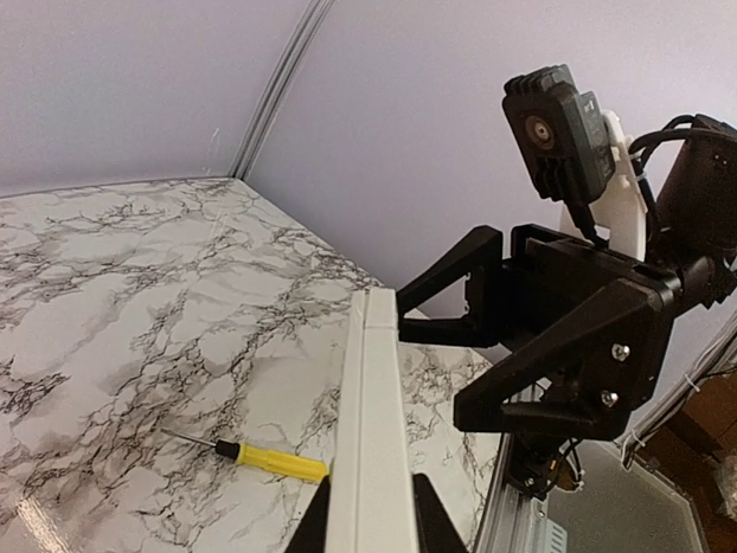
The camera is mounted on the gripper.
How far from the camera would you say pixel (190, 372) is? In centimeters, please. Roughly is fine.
36

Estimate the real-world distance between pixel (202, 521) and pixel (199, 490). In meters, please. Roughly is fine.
0.03

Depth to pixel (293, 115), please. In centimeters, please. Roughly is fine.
80

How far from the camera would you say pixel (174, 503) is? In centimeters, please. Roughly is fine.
24

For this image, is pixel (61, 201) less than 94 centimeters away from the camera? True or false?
True.

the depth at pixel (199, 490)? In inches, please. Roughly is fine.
10

